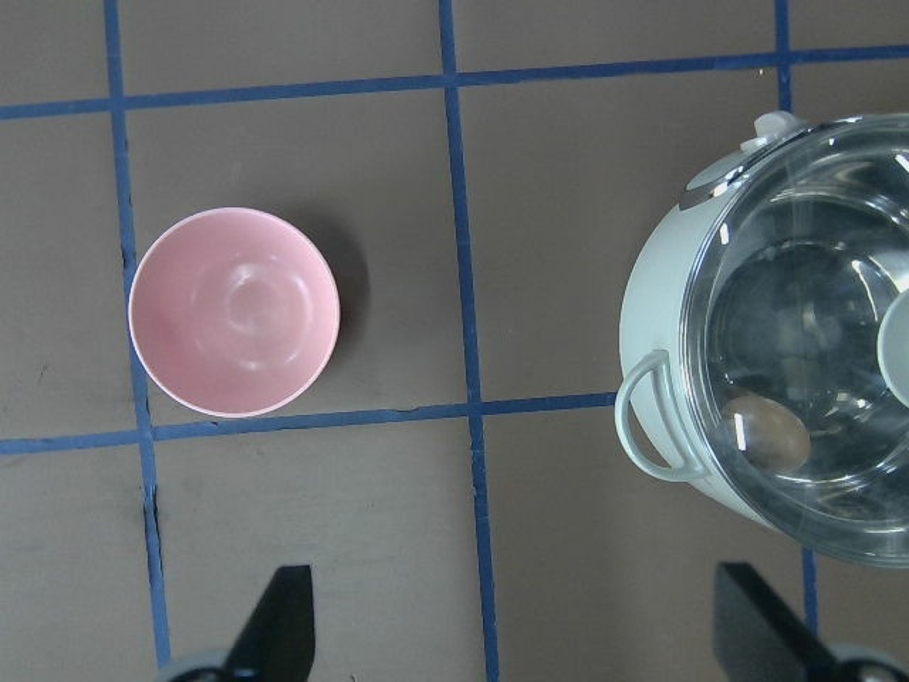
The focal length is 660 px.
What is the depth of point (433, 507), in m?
0.481
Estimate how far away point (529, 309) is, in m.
0.478
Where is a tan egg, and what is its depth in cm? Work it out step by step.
Location: (771, 436)
Endpoints: (734, 400), (799, 465)
Size in the image = sqrt((799 - 734)^2 + (465 - 400)^2) = 92 px
True size: about 5.8 cm
Distance = focal length * true size / size in the image = 660 * 5.8 / 92 = 41.6 cm
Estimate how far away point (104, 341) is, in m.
0.474
